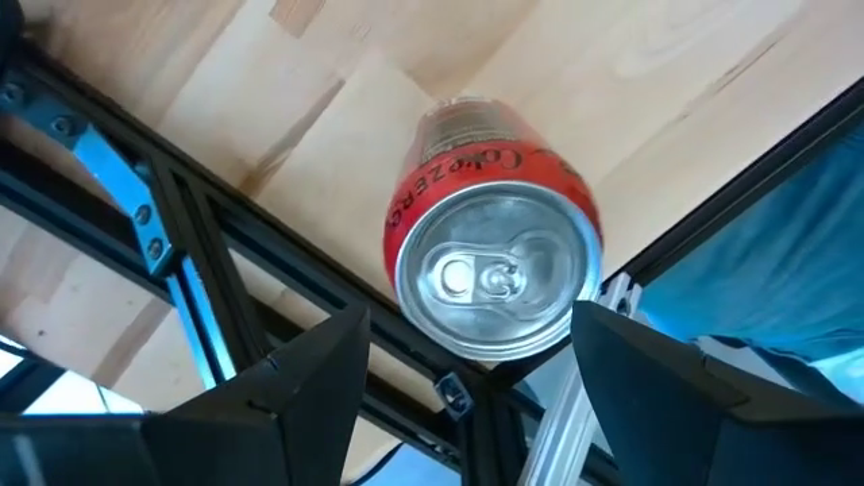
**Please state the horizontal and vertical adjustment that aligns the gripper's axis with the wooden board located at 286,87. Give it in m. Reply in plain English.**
The sideways and vertical offset from the gripper's axis to the wooden board located at 286,87 is 0.081 metres left and 0.056 metres up.

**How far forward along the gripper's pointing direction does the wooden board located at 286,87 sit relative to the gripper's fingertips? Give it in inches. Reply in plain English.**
Along the tool axis, the wooden board located at 286,87 sits beyond the tool tip by 4.9 inches.

